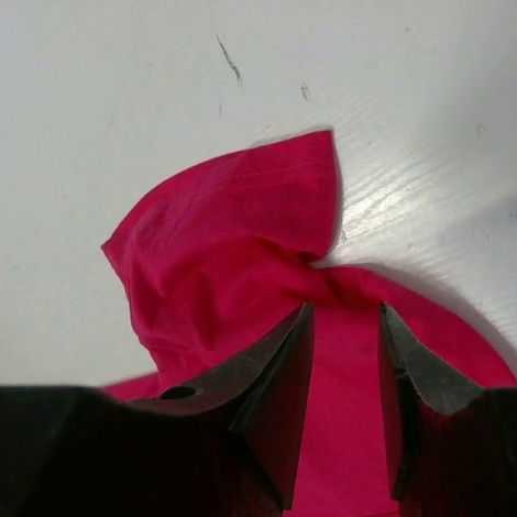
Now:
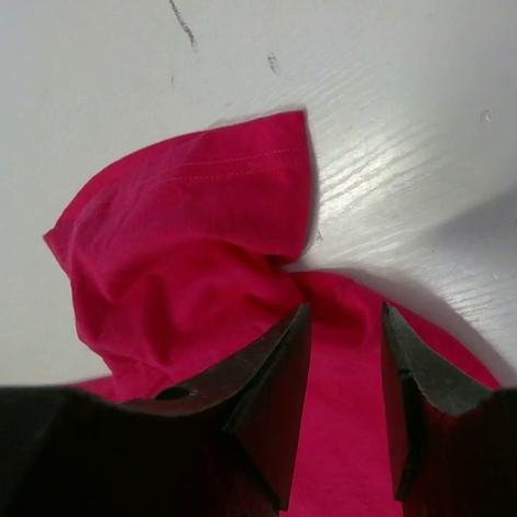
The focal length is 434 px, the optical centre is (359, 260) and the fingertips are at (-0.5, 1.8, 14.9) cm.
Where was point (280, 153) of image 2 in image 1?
[311, 165]
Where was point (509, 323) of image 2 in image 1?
[509, 305]
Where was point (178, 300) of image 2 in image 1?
[222, 294]
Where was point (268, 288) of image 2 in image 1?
[300, 281]
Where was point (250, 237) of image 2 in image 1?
[286, 236]
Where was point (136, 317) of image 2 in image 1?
[186, 309]
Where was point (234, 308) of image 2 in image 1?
[271, 299]
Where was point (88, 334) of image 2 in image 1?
[144, 325]
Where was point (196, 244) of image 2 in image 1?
[239, 243]
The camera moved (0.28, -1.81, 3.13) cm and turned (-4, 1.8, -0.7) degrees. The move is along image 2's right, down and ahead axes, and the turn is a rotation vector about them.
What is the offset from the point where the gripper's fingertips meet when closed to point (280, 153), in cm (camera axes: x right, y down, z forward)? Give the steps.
Same point in image 1: (311, 165)
Lens distortion: small
Corrected for the turn = (311, 165) rotated by (4, -1.8, 0.7) degrees = (298, 132)
Disparity in y = 132 - 153 = -21 px
Pixels from centre = 132 - 260 = -128 px
Depth = (focal length · move down - pixels from centre · move ahead) / disparity = (434 · (-1.81) - (-128) · 3.13) / (-21) = (-785.54 - (-400.64)) / (-21) = -384.9 / (-21) = 18.3 cm
Right of the camera = (x - centre x) · depth / focal length = (280 - 359) · 18.3 / 434 = -3.3 cm
Down from the camera = (y - centre y) · depth / focal length = (153 - 260) · 18.3 / 434 = -4.5 cm
Offset = (right, down, depth) - fingertips = (-3.3, -4.5, 18.3) - (-0.5, 1.8, 14.9) = (-2.8, -6.3, 3.4) cm
If I closed now, would that point be between the fingertips? no
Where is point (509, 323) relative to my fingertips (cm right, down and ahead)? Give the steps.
Same point in image 1: (509, 305)
Lens distortion: small
Corrected for the turn = (509, 305) rotated by (4, -1.8, 0.7) degrees = (493, 276)
Disparity in y = 276 - 323 = -47 px
Pixels from centre = 276 - 260 = 16 px
Depth = (focal length · move down - pixels from centre · move ahead) / disparity = (434 · (-1.81) - 16 · 3.13) / (-47) = (-785.54 - 50.08) / (-47) = -835.62 / (-47) = 17.8 cm
Right of the camera = (x - centre x) · depth / focal length = (509 - 359) · 17.8 / 434 = 6.2 cm
Down from the camera = (y - centre y) · depth / focal length = (323 - 260) · 17.8 / 434 = 2.6 cm
Offset = (right, down, depth) - fingertips = (6.2, 2.6, 17.8) - (-0.5, 1.8, 14.9) = (6.7, 0.8, 2.9) cm
If I closed now, would that point be between the fingertips? no
